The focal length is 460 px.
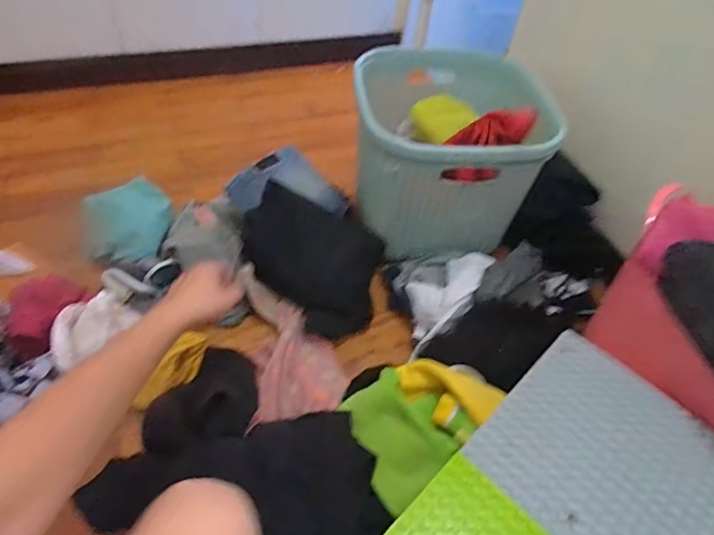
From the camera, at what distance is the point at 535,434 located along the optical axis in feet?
1.789

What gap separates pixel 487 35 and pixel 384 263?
1138 millimetres

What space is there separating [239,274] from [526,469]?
0.609 m

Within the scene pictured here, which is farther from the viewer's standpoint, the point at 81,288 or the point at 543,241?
the point at 543,241

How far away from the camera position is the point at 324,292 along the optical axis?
979mm

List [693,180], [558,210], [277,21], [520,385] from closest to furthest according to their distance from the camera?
[520,385] → [693,180] → [558,210] → [277,21]

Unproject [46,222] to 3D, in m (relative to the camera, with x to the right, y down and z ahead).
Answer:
(-0.841, -0.123, 1.244)

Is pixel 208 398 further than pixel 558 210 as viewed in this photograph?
No

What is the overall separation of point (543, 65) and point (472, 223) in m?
0.469

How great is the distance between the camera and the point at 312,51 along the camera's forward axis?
1.745 m

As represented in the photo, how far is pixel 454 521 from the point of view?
482 mm

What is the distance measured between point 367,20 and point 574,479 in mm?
1656

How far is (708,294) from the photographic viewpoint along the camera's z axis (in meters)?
0.554

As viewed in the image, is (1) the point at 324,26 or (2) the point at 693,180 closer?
(2) the point at 693,180

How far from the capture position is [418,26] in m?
1.695

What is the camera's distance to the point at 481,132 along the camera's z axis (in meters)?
0.881

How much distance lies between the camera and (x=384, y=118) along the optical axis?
109.7 cm

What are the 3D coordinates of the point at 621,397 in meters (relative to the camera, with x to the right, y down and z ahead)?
(0.334, 0.164, 0.579)

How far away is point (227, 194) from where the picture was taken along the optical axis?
1.085m

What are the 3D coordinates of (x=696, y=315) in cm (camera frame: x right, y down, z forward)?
(41.5, 5.9, 56.0)

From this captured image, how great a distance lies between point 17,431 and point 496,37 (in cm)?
182.9

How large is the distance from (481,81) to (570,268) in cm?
49.6

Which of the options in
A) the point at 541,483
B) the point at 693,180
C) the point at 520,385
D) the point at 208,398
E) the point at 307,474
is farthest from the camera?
the point at 693,180
